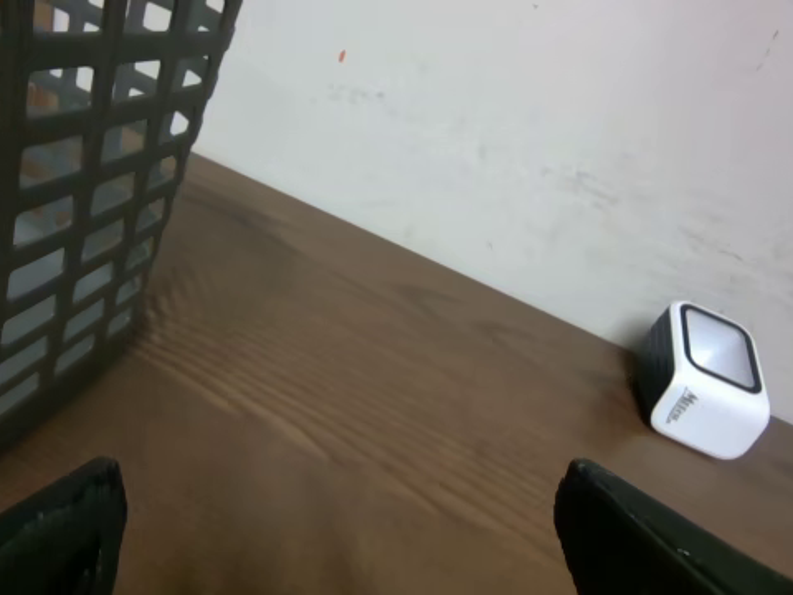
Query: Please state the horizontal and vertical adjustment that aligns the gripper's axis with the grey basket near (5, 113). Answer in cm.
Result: 8.6 left and 5.4 up
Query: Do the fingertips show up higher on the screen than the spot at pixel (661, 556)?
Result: yes
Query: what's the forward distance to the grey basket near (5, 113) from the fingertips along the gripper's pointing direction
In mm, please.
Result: 75
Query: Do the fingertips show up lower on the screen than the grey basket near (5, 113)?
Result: yes
